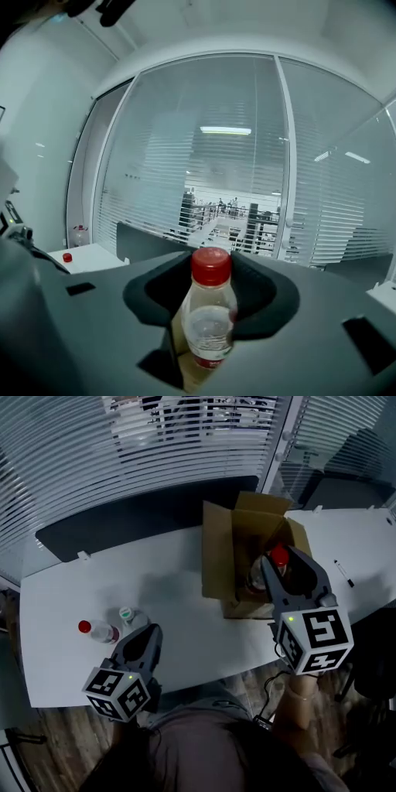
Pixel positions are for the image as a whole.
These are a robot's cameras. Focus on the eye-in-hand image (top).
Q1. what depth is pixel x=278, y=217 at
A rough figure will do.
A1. Approx. 440 mm.

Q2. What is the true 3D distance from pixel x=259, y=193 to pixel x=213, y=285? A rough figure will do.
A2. Approx. 470 mm.

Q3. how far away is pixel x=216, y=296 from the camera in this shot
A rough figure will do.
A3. Approx. 94 mm.

